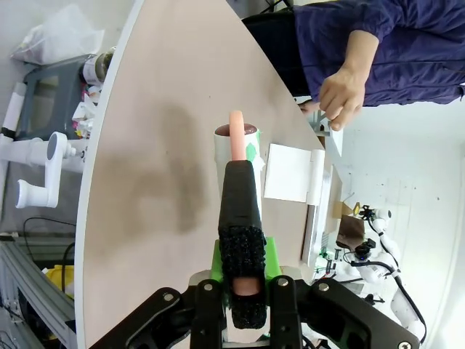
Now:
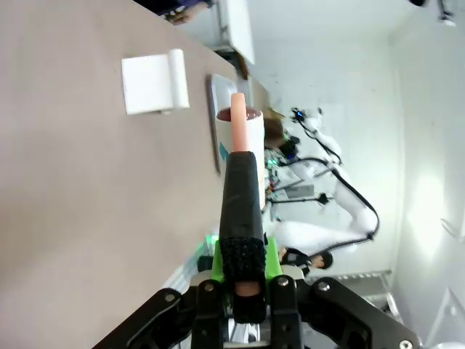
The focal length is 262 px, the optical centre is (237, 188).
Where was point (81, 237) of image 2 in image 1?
hidden
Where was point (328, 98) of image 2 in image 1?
[395, 198]
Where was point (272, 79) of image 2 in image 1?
[345, 168]
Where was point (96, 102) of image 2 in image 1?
hidden
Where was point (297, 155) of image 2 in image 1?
[368, 258]
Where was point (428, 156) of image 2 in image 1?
out of view
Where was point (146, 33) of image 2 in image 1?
[288, 119]
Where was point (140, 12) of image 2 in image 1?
[287, 97]
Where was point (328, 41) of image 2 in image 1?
[405, 141]
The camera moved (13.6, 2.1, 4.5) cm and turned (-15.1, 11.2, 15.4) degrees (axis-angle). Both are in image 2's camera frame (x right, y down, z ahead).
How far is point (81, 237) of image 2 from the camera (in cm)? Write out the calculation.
Match in image 1: hidden, so can't triangulate
Depth ≈ 31.5 cm
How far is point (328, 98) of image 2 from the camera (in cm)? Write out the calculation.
Match in image 1: (395, 198)
Lens distortion: too large to triangulate
Depth ≈ 390.2 cm
